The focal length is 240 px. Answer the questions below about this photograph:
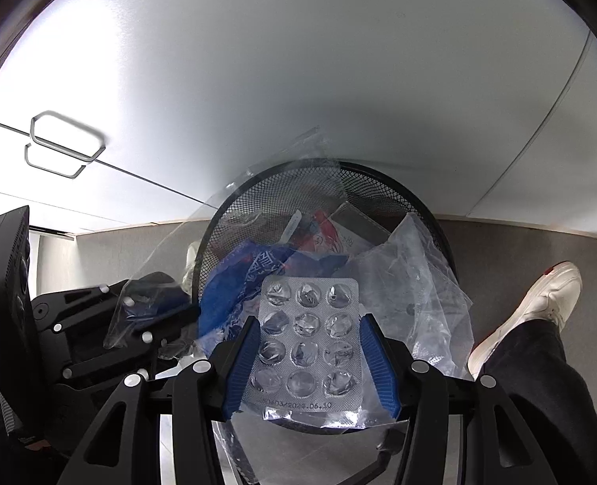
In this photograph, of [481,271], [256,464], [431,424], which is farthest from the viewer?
[256,464]

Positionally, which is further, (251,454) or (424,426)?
(251,454)

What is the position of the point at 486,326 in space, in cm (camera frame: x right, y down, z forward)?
(36.3, 15.6, 34.4)

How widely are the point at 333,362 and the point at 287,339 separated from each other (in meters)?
0.025

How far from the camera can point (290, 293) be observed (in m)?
0.131

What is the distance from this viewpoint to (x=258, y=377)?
0.101m

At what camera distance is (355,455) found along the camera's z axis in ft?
1.308

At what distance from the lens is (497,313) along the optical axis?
33.9cm

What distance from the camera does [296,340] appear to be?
112mm

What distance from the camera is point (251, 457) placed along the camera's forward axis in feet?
1.600

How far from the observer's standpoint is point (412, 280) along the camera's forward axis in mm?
137

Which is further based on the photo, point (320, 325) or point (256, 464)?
point (256, 464)

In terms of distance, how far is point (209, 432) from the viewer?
0.047 meters

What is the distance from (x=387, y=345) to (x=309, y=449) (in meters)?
0.597

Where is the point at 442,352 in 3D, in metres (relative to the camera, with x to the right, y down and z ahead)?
(0.078, 0.059, 0.104)

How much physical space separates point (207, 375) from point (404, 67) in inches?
6.58

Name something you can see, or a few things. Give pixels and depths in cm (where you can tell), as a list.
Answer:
- bin (383, 185)
- crumpled clear bag (435, 304)
- blue wrapper (241, 280)
- white cupboards (265, 87)
- blister pack (308, 343): 11.1 cm
